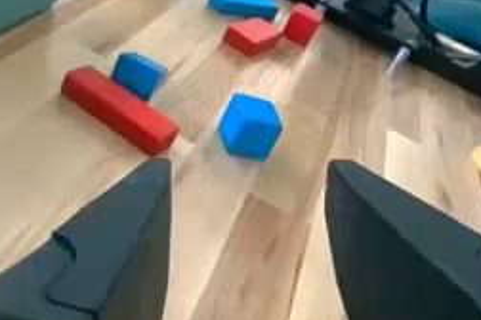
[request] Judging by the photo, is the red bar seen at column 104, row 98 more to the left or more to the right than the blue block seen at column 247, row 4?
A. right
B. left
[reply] B
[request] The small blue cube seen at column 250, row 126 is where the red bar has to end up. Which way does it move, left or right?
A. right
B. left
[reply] A
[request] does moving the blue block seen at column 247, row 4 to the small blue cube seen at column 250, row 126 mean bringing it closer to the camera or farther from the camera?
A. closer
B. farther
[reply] A
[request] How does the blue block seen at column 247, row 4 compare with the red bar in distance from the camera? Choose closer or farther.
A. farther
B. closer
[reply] A
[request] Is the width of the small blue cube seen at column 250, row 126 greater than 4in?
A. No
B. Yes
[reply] A
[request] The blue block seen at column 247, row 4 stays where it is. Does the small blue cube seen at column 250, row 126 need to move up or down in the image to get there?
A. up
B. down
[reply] A
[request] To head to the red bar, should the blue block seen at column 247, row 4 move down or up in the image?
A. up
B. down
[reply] B
